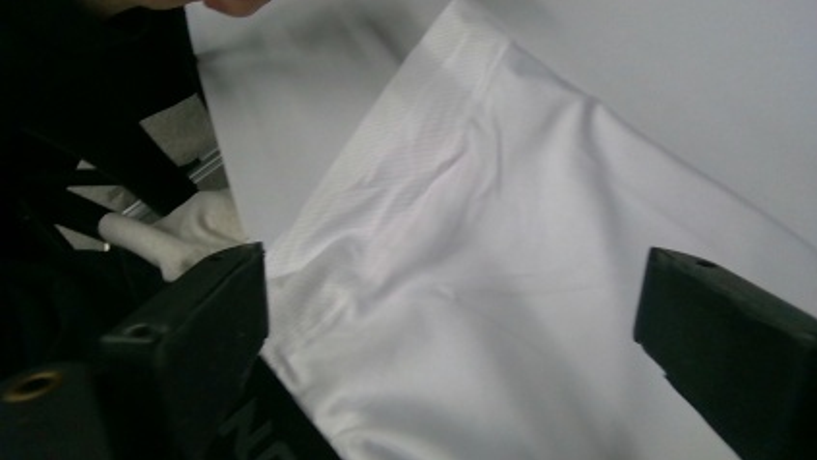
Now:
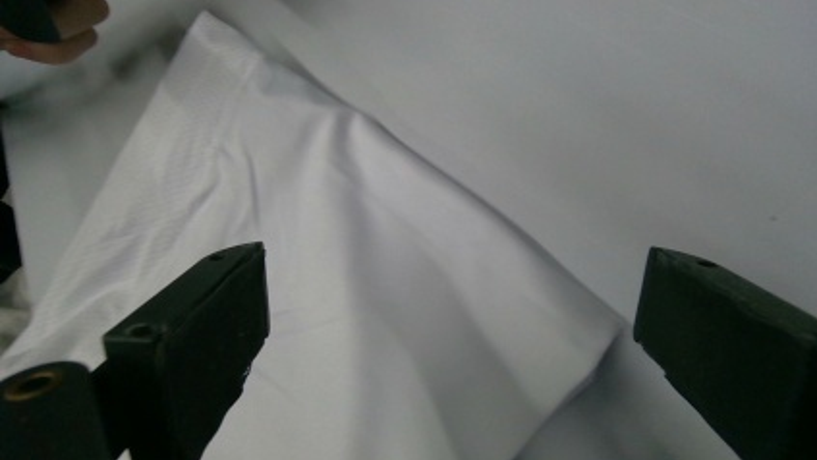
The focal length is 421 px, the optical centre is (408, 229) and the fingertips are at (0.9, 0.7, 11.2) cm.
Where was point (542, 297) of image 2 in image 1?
out of view
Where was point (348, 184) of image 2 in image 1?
[594, 165]
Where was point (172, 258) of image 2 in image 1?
[413, 213]
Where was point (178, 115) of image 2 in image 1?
[430, 85]
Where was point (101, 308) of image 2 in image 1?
[345, 248]
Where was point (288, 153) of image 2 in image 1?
[535, 132]
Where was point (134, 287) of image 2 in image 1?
[373, 233]
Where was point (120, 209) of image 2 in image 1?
[370, 164]
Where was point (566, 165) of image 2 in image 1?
out of view
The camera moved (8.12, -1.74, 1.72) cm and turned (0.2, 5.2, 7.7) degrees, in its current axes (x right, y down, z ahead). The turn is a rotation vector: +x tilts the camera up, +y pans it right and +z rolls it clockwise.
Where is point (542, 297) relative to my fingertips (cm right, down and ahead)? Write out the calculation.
Match in image 1: out of view, so can't triangulate
Depth by eye ~ 12.8 cm
Right of the camera = (x - centre x) * depth / focal length = (542 - 408) * 12.8 / 421 = 4.1 cm
Down from the camera = (y - centre y) * depth / focal length = (297 - 229) * 12.8 / 421 = 2.1 cm
Offset = (right, down, depth) - fingertips = (4.1, 2.1, 12.8) - (0.9, 0.7, 11.2) = (3.2, 1.4, 1.6) cm
Between the fingers? no
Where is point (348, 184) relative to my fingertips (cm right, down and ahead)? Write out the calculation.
Match in image 1: (594, 165)
Lens distortion: small
Without the rotation = (594, 165) rotated by (-0.2, -5.2, -7.7) degrees = (540, 148)
Shift in x = 540 - 348 = 192 px
Pixels from centre = 540 - 408 = 132 px
Depth = (focal length * move right - pixels from centre * move ahead) / shift = (421 * 8.12 - 132 * 1.72) / 192 = (3418.52 - 227.04) / 192 = 3191.48 / 192 = 16.6 cm
Right of the camera = (x - centre x) * depth / focal length = (348 - 408) * 16.6 / 421 = -2.4 cm
Down from the camera = (y - centre y) * depth / focal length = (184 - 229) * 16.6 / 421 = -1.8 cm
Offset = (right, down, depth) - fingertips = (-2.4, -1.8, 16.6) - (0.9, 0.7, 11.2) = (-3.3, -2.5, 5.4) cm
Between the fingers? no
